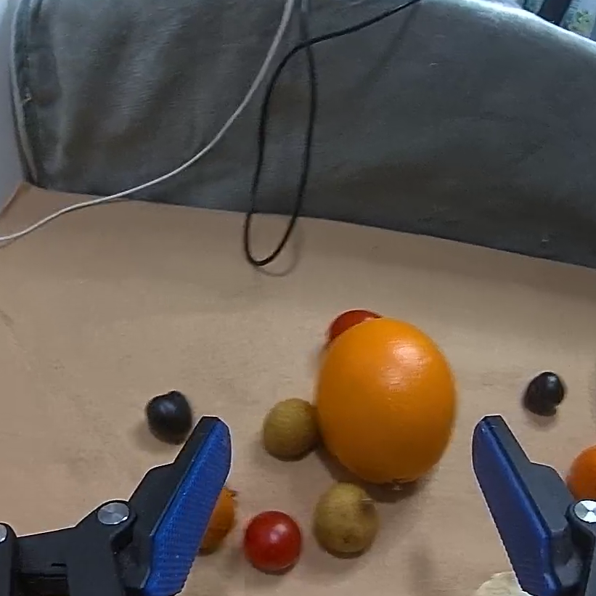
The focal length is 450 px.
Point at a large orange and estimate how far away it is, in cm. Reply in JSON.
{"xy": [387, 400], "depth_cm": 17.1}
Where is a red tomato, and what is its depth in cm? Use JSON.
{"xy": [270, 534], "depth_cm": 15.5}
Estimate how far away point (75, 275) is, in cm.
26.0
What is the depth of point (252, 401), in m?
0.219
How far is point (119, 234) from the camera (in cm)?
29.8
